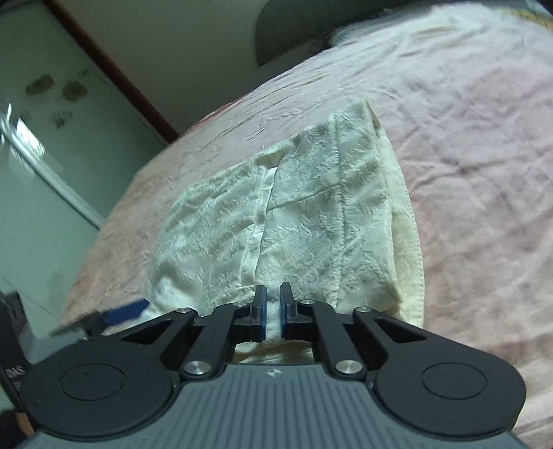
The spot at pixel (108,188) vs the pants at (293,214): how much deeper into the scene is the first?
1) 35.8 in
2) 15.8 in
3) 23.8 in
1
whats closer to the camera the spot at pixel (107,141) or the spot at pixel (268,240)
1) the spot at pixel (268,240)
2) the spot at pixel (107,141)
1
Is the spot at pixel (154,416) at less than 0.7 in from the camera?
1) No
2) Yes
1
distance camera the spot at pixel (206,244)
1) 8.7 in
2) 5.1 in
1
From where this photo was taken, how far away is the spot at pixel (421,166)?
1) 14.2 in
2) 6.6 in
2
